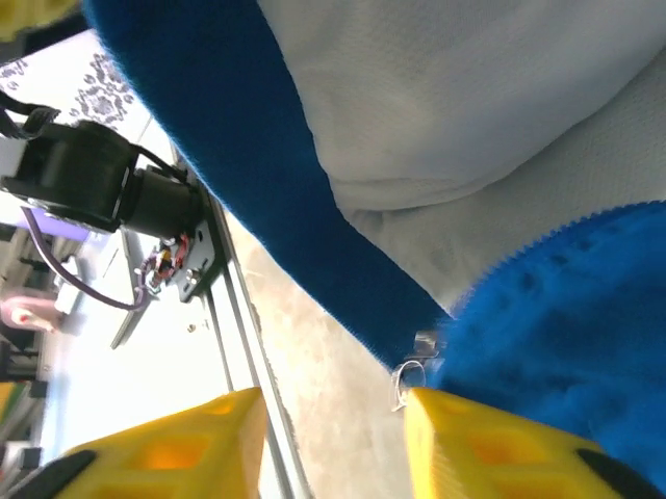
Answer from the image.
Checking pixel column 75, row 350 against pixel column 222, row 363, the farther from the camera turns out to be pixel column 75, row 350.
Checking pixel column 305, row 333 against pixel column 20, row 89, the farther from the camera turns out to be pixel column 20, row 89.
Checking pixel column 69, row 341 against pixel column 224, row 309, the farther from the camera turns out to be pixel column 69, row 341.
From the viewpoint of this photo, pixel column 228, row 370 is 31.9 cm away.
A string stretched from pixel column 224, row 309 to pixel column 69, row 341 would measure 45.4 cm.
